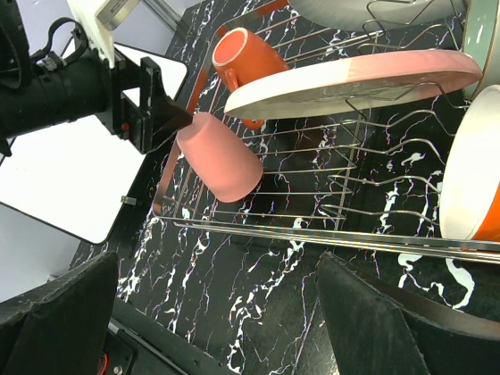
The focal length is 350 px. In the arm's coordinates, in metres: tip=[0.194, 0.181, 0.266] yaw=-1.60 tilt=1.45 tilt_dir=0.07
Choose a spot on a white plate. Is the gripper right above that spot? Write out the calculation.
White plate: pixel (348, 14)
Going straight down, the gripper lands at: (398, 345)
Error right in the picture ≈ 0.064 m (as if seen from straight overhead; perspective puts the point's pixel left of the landing spot)
Error up in the picture ≈ 0.326 m
Picture right, in the arm's axes = (cos(yaw), sin(yaw)) = (cos(-1.60), sin(-1.60)) = (-0.029, -1.000)
Picture up, in the arm's axes = (-sin(yaw), cos(yaw)) = (1.000, -0.029)
Move = error right × picture right + error up × picture up = 0.064 × (-0.029, -1.000) + 0.326 × (1.000, -0.029) = (0.324, -0.073) m
Target = tip + move = (0.194, 0.181) + (0.324, -0.073) = (0.518, 0.108) m
Length of the move = √(0.324² + (-0.073)²) = 0.332 m
Lined up (within 0.02 m)? 0.332 ≥ 0.02, so no
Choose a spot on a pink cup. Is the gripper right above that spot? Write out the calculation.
Pink cup: pixel (217, 154)
Going straight down, the gripper lands at: (398, 345)
Error right in the picture ≈ -0.116 m
Error up in the picture ≈ 0.217 m
Picture right, in the arm's axes = (cos(yaw), sin(yaw)) = (cos(-1.60), sin(-1.60)) = (-0.029, -1.000)
Picture up, in the arm's axes = (-sin(yaw), cos(yaw)) = (1.000, -0.029)
Move = error right × picture right + error up × picture up = -0.116 × (-0.029, -1.000) + 0.217 × (1.000, -0.029) = (0.220, 0.110) m
Target = tip + move = (0.194, 0.181) + (0.220, 0.110) = (0.414, 0.291) m
Length of the move = √(0.220² + 0.110²) = 0.246 m
Lined up (within 0.02 m)? 0.246 ≥ 0.02, so no
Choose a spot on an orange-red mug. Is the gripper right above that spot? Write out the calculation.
Orange-red mug: pixel (243, 59)
Going straight down, the gripper lands at: (398, 345)
Error right in the picture ≈ -0.057 m
Error up in the picture ≈ 0.323 m
Picture right, in the arm's axes = (cos(yaw), sin(yaw)) = (cos(-1.60), sin(-1.60)) = (-0.029, -1.000)
Picture up, in the arm's axes = (-sin(yaw), cos(yaw)) = (1.000, -0.029)
Move = error right × picture right + error up × picture up = -0.057 × (-0.029, -1.000) + 0.323 × (1.000, -0.029) = (0.325, 0.048) m
Target = tip + move = (0.194, 0.181) + (0.325, 0.048) = (0.519, 0.229) m
Length of the move = √(0.325² + 0.048²) = 0.329 m
Lined up (within 0.02 m)? 0.329 ≥ 0.02, so no
